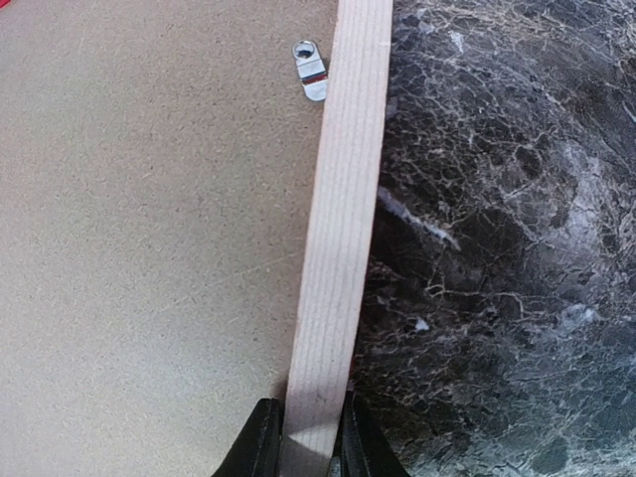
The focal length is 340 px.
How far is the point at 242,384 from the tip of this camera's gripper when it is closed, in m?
0.02

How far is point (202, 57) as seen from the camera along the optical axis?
0.10 meters

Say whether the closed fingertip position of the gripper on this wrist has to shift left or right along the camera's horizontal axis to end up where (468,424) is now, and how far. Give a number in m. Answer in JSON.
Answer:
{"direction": "right", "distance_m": 0.053}

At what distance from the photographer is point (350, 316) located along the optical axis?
0.293 ft

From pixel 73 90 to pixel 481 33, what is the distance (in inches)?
6.50

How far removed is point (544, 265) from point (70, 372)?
18.6 cm

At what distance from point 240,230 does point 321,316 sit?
36 millimetres

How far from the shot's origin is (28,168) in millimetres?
121

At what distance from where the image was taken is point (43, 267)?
0.12 metres

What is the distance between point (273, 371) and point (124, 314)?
0.06 meters

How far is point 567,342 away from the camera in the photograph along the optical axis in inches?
3.42

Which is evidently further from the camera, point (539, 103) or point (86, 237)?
point (86, 237)

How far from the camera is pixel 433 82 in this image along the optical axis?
97 millimetres

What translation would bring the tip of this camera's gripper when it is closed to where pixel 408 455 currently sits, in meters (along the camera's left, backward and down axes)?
(-0.034, -0.004, 0.022)

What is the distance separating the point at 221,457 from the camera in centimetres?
10.4

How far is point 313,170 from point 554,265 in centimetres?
8.2

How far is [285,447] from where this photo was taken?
0.09 meters

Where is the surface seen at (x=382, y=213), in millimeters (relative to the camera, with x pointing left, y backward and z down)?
(-22, -101, -8)

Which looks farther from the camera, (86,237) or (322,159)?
(86,237)

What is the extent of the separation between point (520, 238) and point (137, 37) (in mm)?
158

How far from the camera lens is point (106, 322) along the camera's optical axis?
0.357ft

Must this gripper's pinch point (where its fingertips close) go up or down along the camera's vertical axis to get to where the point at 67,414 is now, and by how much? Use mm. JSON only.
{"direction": "down", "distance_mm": 30}

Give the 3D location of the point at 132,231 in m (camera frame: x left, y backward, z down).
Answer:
(0.061, -0.107, -0.003)

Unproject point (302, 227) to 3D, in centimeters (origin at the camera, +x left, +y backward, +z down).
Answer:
(0.2, -10.0, -0.4)
